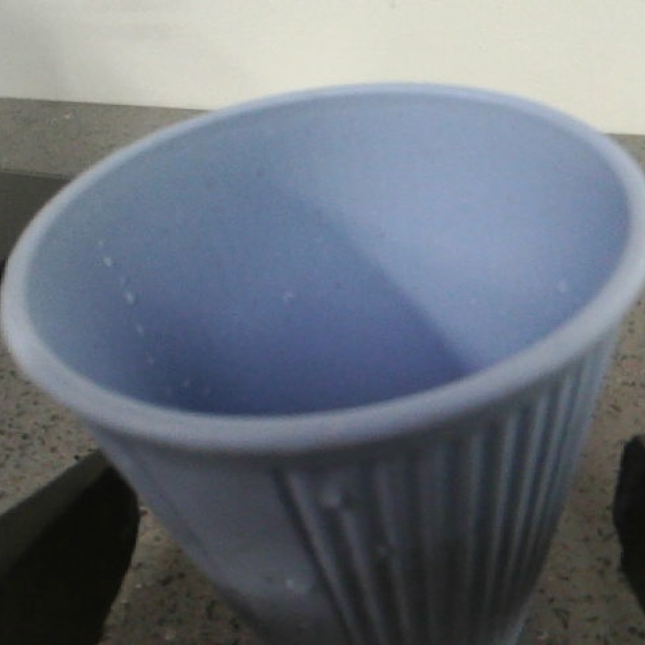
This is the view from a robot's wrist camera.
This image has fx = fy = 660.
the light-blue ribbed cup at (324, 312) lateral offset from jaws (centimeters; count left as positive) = +1.2
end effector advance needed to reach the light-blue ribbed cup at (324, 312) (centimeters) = 2.4
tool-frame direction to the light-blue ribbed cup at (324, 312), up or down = up
